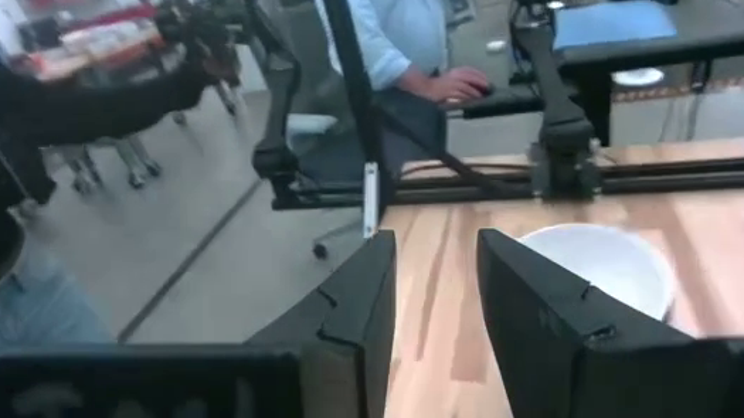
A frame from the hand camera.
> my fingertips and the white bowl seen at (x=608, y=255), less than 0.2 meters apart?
No
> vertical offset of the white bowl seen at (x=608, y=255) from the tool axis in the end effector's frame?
Down by 0.185 meters
